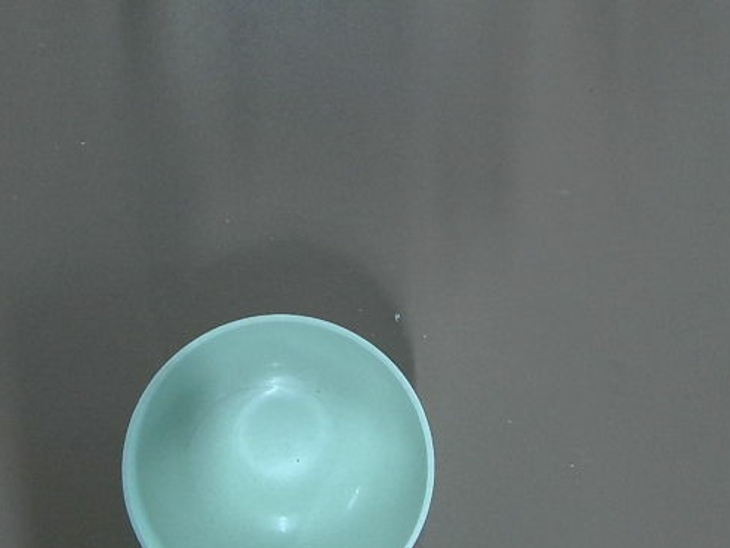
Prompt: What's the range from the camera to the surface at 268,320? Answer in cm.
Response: about 29 cm

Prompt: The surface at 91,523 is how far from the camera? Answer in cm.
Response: about 34 cm

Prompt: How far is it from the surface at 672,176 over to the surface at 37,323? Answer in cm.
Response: about 34 cm

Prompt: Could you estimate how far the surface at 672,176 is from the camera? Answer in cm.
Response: about 37 cm

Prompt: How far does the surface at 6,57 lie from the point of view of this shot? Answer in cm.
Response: about 34 cm

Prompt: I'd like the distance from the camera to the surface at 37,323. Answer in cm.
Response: about 34 cm

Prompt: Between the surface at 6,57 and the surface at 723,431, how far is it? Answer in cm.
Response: about 42 cm

